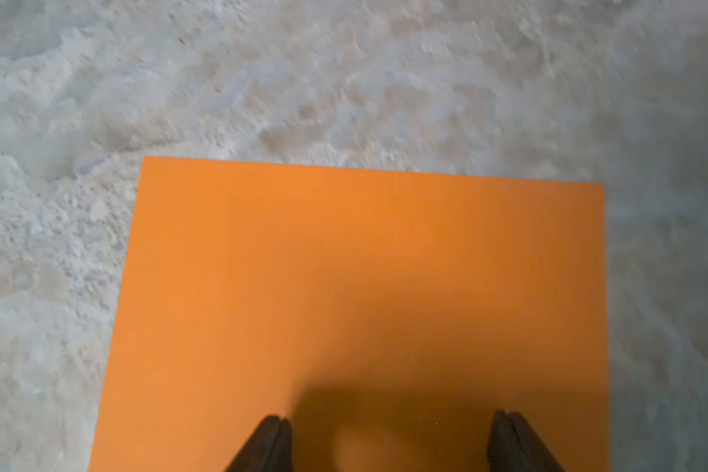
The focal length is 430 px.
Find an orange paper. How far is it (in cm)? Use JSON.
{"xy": [355, 259], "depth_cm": 10.7}
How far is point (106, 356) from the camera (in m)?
0.106
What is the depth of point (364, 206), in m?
0.109
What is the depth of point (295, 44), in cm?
12.0
